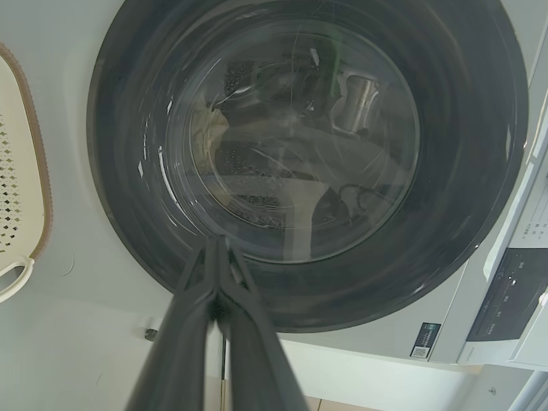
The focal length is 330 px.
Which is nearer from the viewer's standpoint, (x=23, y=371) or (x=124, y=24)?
(x=124, y=24)

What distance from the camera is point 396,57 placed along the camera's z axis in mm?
375

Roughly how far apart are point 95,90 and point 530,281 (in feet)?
1.936

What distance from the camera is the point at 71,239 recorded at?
484mm

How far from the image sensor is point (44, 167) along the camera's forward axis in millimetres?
407

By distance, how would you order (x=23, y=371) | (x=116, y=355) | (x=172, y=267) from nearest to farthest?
(x=172, y=267) < (x=23, y=371) < (x=116, y=355)

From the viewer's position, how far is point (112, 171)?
1.297ft

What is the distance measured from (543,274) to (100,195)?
22.72 inches

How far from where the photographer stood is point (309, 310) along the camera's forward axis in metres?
0.448

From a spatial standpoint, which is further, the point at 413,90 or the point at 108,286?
the point at 108,286

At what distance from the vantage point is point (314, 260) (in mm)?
465

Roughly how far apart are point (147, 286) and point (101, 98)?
0.304 m

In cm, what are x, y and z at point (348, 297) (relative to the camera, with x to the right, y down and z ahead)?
(9.4, 11.9, 44.3)

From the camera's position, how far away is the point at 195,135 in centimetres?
42.7

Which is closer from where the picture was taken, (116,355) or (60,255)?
(60,255)

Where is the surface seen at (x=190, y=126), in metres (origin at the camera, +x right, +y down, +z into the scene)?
(-0.111, -0.107, 0.421)

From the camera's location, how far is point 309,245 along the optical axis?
0.465 metres

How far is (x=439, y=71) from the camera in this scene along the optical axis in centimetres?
36.1

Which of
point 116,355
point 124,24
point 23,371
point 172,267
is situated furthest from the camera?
point 116,355

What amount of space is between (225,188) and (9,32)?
36.6 centimetres

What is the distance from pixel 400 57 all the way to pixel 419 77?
0.098 feet

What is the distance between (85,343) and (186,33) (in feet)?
2.720

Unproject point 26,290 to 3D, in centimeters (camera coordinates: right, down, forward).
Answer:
(-48.7, 17.2, 56.2)
